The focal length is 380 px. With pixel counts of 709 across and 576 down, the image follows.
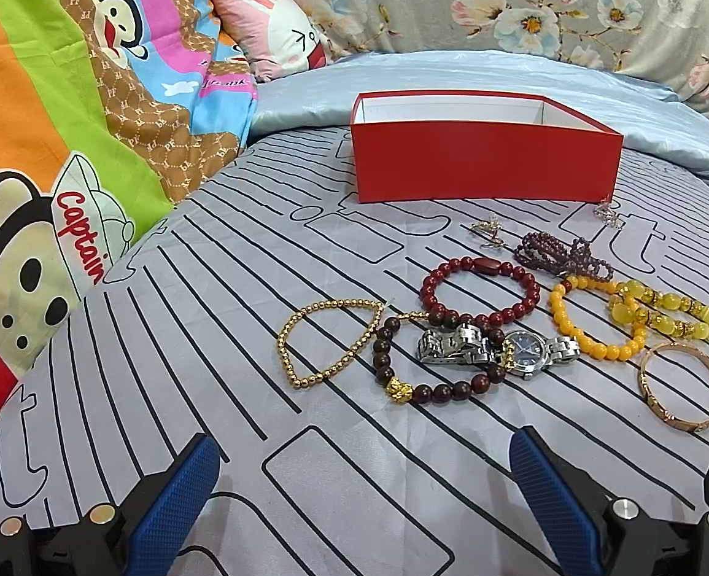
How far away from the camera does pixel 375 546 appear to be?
0.336ft

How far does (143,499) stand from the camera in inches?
2.78

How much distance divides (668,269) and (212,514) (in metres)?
0.31

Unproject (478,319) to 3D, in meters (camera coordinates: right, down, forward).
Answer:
(0.060, 0.014, 0.177)

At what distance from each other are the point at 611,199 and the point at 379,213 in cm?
20.9

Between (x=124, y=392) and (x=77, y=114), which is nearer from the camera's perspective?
(x=124, y=392)

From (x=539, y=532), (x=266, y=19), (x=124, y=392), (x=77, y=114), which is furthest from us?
(x=266, y=19)

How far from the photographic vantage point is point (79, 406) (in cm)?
15.8

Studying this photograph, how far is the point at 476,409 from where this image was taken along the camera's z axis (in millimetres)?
142

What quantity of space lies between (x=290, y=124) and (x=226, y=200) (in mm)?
239

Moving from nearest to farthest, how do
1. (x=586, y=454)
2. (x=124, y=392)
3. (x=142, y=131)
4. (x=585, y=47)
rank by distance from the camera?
(x=586, y=454), (x=124, y=392), (x=142, y=131), (x=585, y=47)

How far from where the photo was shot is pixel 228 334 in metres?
0.19

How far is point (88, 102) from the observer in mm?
295

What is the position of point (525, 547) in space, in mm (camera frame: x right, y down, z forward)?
(57, 84, 93)

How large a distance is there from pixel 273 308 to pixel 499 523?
0.16 m

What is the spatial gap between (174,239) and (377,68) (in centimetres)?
80.0

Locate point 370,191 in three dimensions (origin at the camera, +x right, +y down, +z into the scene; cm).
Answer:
(1.2, -7.7, 29.4)

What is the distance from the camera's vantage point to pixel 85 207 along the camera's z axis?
0.822 ft

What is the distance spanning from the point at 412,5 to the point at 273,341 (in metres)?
1.23

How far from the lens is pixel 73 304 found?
24.2cm

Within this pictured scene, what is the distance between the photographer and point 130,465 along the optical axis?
131mm

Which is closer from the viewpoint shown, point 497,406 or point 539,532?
point 539,532

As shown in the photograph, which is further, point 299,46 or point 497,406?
point 299,46
